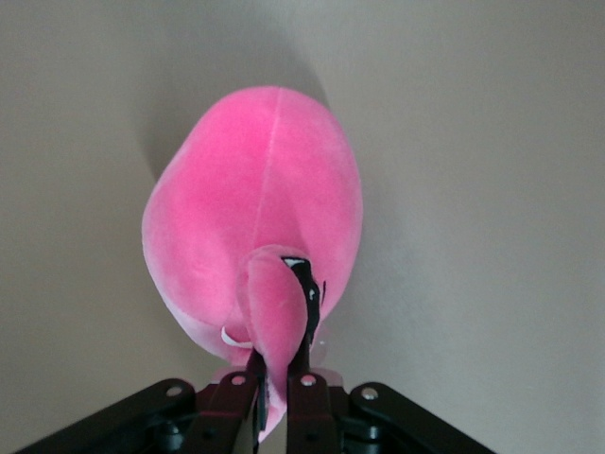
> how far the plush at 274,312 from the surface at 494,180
About 22.9 cm
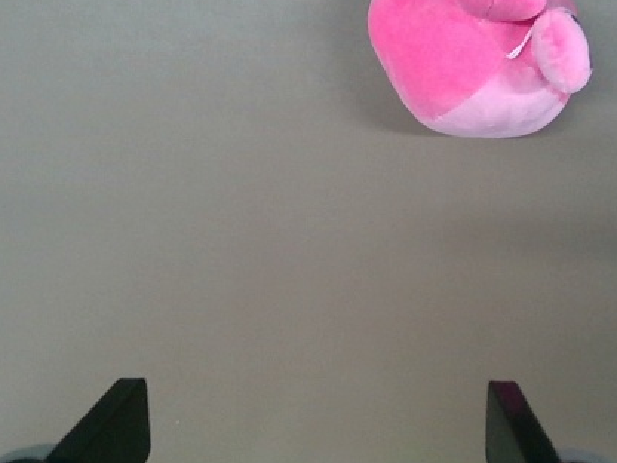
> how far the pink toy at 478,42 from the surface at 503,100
About 4.9 cm
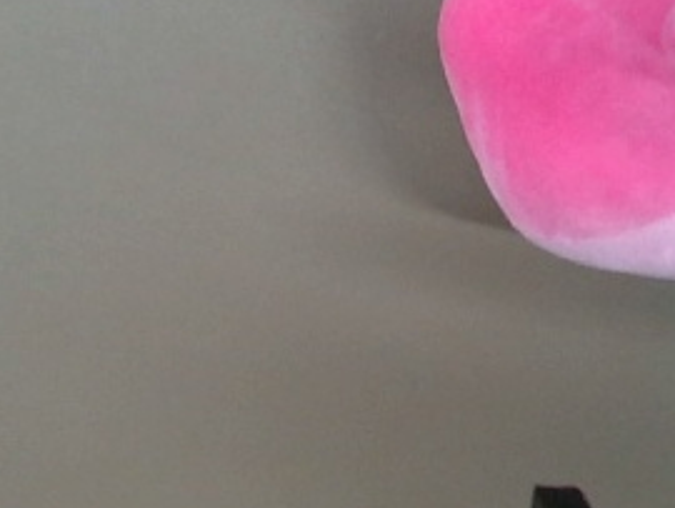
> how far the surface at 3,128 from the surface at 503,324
About 27.8 cm
